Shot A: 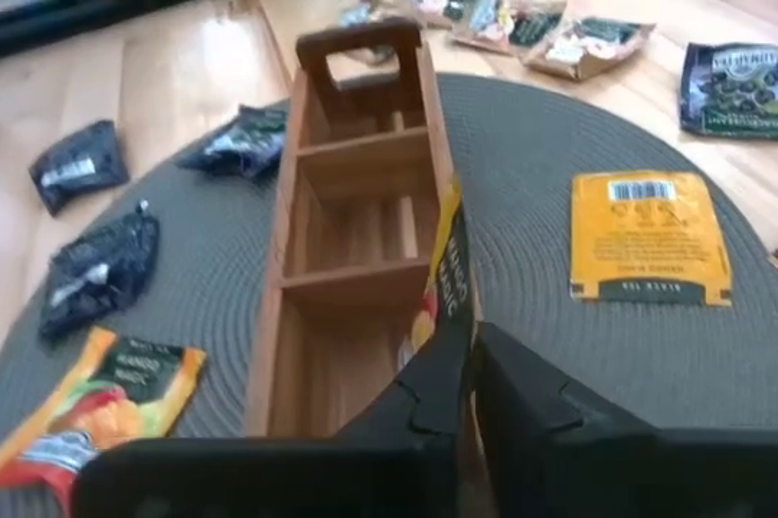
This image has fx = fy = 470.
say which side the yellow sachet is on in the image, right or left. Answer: Right
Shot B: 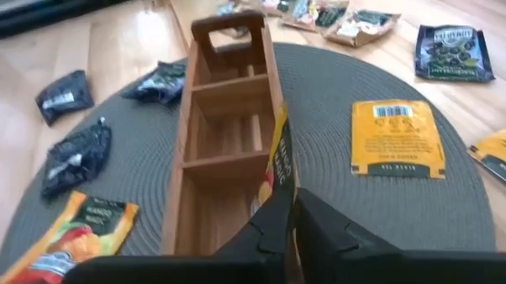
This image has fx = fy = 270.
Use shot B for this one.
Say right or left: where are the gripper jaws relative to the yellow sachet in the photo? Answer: Left
